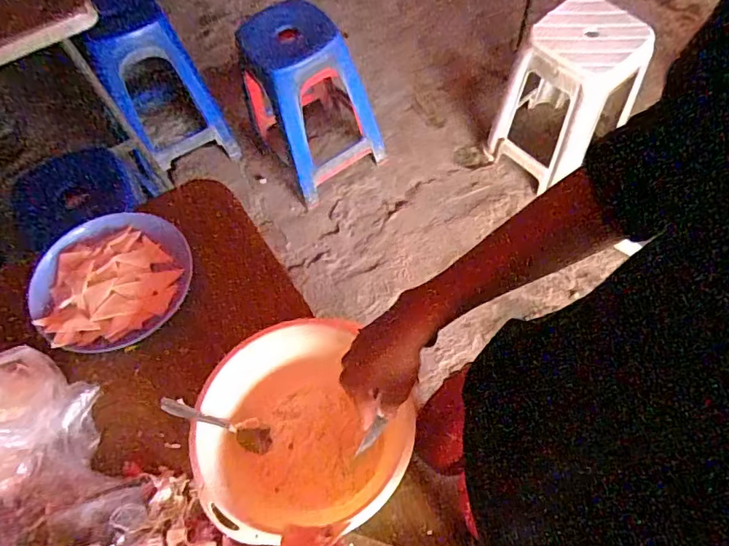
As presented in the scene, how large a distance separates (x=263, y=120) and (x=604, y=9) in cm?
105.8

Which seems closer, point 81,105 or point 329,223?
point 81,105

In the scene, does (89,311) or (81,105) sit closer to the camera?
(89,311)

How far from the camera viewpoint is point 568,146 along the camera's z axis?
1.50 metres

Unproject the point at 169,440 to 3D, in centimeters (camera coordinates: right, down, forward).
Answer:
(-25.5, 22.1, 67.3)

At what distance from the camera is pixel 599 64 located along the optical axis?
1315mm

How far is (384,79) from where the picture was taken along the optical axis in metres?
2.08

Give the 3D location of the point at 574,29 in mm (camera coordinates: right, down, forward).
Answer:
(569, -654, 1366)

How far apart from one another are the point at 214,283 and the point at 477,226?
1057 millimetres

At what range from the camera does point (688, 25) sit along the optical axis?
207.4cm

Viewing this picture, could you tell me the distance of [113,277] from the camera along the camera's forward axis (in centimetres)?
76.0

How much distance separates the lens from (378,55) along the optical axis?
7.153ft

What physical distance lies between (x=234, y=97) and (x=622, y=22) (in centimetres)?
165.0

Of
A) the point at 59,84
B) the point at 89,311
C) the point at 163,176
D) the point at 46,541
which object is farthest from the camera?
the point at 163,176

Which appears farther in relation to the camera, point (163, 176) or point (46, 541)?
point (163, 176)

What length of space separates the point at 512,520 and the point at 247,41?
54.31 inches

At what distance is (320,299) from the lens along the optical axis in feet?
5.15

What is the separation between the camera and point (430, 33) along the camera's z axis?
218.0 cm

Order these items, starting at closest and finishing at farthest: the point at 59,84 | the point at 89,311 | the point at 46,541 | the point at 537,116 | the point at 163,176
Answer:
the point at 46,541 → the point at 89,311 → the point at 59,84 → the point at 163,176 → the point at 537,116

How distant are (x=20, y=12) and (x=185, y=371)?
0.85 meters

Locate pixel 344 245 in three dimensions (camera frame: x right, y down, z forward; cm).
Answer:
(-6.1, -8.6, 166.1)

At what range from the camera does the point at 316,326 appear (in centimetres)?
62.4

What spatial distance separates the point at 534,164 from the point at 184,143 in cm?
117.1
